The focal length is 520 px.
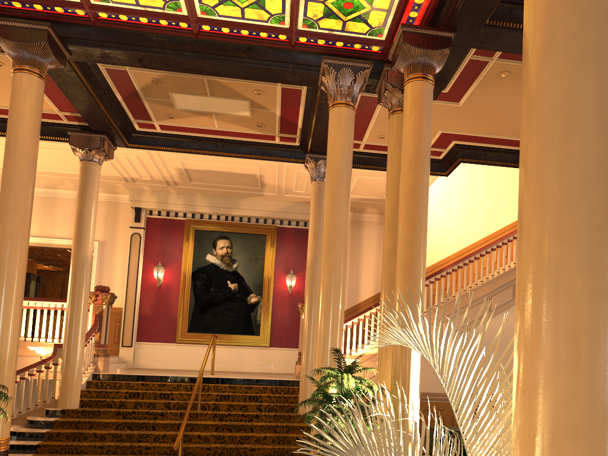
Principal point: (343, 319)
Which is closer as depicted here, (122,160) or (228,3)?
(228,3)

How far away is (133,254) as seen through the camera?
1404 centimetres

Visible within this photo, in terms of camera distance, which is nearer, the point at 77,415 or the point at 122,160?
the point at 77,415

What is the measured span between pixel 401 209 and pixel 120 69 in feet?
16.6

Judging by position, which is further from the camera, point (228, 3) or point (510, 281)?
point (510, 281)

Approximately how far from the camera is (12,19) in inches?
242

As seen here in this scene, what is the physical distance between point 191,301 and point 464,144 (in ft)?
27.3

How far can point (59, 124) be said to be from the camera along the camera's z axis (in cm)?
967

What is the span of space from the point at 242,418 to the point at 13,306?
4.35m

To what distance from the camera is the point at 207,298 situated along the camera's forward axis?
47.0 feet

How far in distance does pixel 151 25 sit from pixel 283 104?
2.48 m

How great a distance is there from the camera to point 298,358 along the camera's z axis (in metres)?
11.0

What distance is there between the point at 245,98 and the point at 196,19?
2.05m

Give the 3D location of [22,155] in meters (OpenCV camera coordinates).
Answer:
(-3.92, -1.98, 6.24)

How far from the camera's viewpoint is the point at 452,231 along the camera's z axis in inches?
619

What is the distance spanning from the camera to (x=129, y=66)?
7101 millimetres

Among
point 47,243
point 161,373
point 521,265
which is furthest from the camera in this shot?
point 47,243

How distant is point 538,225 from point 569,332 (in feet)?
0.82

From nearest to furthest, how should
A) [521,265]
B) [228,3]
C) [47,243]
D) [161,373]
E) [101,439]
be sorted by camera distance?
1. [521,265]
2. [228,3]
3. [101,439]
4. [161,373]
5. [47,243]

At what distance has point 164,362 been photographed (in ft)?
46.1

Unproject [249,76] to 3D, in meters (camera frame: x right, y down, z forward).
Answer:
(-1.39, -3.41, 7.23)

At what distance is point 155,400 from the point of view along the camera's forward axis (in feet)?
31.9

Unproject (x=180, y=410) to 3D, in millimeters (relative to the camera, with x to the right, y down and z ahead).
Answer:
(-3012, 1672, 9529)
